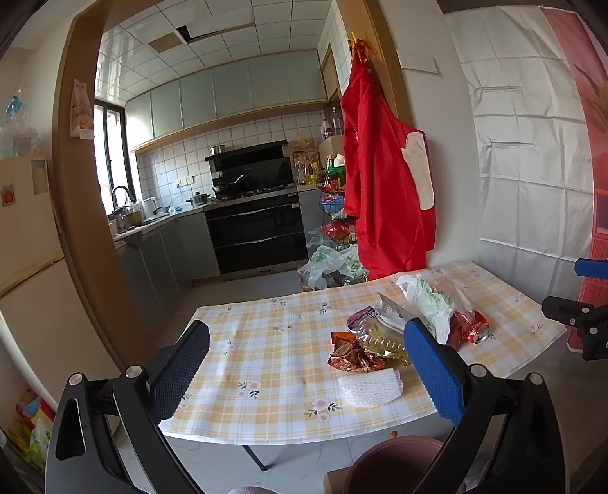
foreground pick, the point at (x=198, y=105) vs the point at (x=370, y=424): The point at (x=370, y=424)
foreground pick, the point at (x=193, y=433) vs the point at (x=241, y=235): The point at (x=193, y=433)
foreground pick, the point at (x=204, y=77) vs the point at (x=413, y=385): The point at (x=413, y=385)
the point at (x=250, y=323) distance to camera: 76.0 cm
